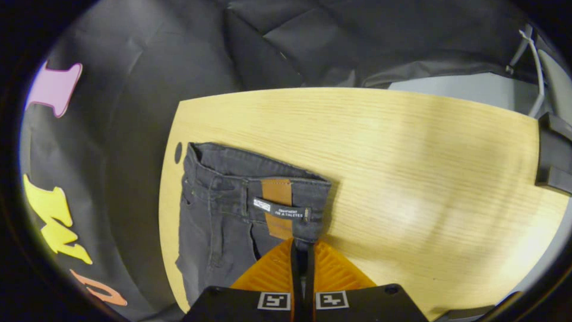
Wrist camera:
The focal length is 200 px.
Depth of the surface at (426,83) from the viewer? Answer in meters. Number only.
0.652
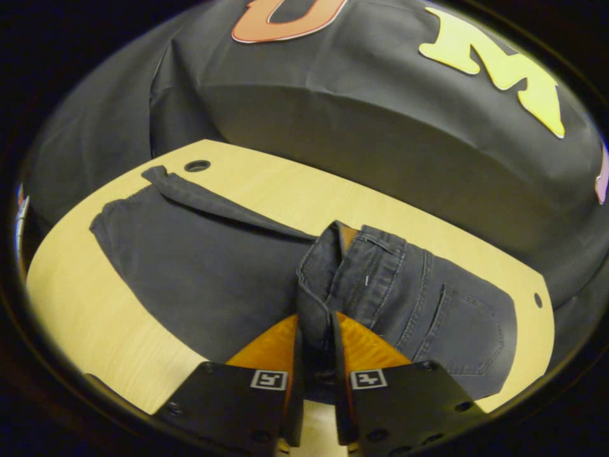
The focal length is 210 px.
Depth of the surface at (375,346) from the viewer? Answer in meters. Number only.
0.086
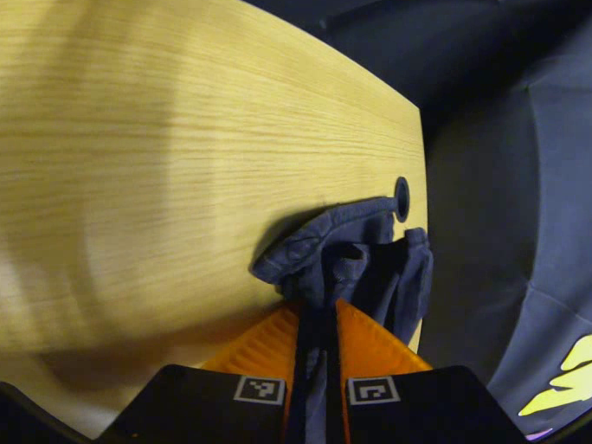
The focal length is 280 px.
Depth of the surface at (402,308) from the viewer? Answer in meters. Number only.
0.165
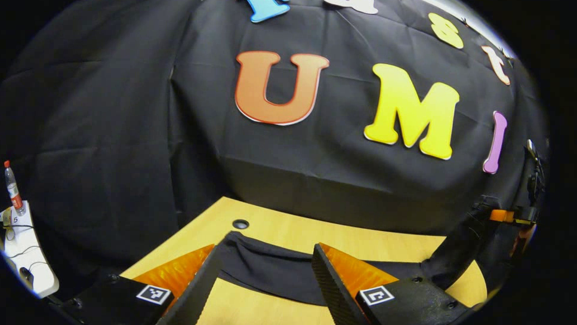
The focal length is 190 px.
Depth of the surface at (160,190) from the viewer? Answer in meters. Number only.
0.647
